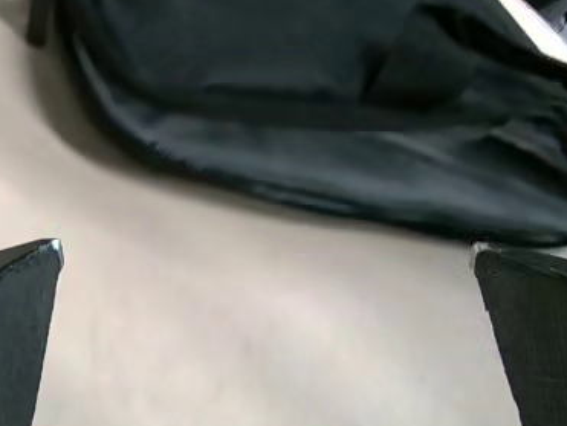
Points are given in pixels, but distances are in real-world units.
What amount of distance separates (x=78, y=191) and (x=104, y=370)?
6.4 centimetres

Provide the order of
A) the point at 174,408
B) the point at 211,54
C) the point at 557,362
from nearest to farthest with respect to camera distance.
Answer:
the point at 557,362 < the point at 174,408 < the point at 211,54

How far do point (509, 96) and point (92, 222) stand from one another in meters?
0.242

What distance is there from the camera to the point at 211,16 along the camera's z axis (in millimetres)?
258

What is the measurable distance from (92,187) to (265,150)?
77 mm

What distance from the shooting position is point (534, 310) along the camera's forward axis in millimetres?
89

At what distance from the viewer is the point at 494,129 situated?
34.4cm

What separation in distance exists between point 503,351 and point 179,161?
15.1 cm

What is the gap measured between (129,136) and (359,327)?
4.54 inches

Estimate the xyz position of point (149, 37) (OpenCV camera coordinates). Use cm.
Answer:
(-5.4, -7.0, 23.4)

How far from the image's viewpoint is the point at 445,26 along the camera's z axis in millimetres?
315

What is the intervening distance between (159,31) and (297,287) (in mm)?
116

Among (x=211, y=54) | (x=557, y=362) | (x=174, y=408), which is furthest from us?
(x=211, y=54)

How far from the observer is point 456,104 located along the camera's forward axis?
0.314 metres

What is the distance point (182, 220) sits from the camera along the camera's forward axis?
221mm

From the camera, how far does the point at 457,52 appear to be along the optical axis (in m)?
0.311

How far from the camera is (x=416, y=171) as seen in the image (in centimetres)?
30.9

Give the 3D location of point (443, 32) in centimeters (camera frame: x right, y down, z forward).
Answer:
(8.0, -9.1, 31.1)

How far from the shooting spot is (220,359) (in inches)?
7.77

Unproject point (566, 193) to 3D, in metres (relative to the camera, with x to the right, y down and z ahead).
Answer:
(0.166, -0.012, 0.377)

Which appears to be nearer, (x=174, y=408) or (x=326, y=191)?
(x=174, y=408)

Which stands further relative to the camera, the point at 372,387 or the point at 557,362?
the point at 372,387
